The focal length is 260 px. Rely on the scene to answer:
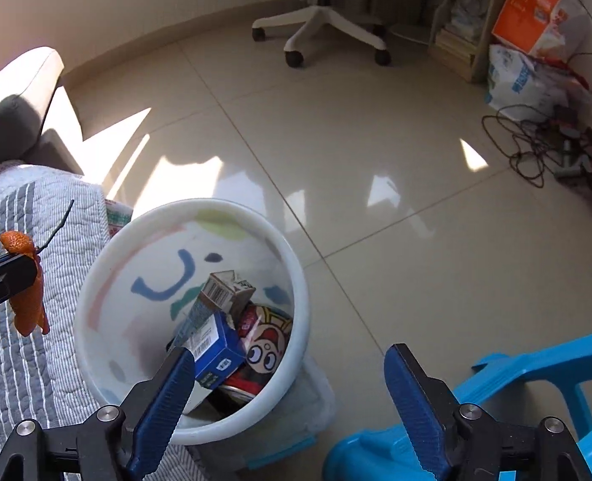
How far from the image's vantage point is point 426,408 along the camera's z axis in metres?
0.069

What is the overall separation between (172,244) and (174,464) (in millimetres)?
207

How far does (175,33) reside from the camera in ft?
3.742

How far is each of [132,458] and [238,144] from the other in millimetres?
768

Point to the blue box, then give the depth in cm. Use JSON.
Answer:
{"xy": [218, 352], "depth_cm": 24.0}

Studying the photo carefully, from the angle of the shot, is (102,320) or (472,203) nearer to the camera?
(102,320)

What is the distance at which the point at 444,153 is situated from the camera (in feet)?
2.405

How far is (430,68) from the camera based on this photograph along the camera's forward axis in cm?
101.4

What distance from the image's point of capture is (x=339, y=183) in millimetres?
671

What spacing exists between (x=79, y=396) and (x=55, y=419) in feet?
0.137

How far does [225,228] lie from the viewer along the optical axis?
0.857 ft

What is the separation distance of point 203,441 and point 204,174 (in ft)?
2.072

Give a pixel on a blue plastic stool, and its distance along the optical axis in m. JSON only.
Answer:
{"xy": [524, 401], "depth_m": 0.389}

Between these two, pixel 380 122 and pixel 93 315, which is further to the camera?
pixel 380 122

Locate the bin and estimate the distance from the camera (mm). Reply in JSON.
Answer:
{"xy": [296, 283], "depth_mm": 205}

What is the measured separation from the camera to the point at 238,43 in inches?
44.16

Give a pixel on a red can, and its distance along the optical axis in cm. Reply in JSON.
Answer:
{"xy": [267, 338], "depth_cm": 26.5}

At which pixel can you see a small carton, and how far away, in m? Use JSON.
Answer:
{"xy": [223, 293], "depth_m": 0.289}

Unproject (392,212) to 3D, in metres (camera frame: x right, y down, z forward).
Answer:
(0.208, -0.061, 0.625)

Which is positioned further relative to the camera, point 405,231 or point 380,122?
point 380,122

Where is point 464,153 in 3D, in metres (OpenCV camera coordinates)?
(0.480, -0.256, 0.740)

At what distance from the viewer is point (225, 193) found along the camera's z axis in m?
0.661
